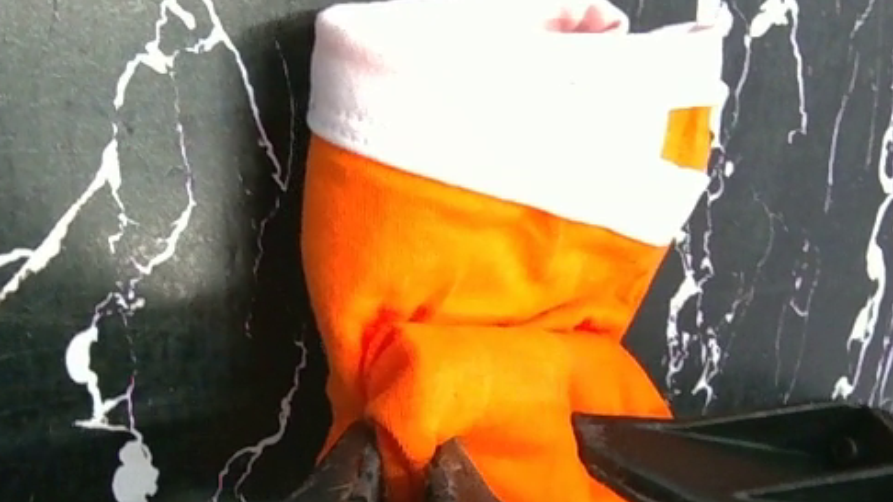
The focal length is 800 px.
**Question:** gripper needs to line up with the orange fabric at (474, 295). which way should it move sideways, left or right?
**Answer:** right

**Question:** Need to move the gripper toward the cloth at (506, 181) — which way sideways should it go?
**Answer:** right

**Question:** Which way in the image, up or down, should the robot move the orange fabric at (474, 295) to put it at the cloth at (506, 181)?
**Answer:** up

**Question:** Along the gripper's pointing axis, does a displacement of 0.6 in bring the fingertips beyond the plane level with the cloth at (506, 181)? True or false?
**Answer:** false

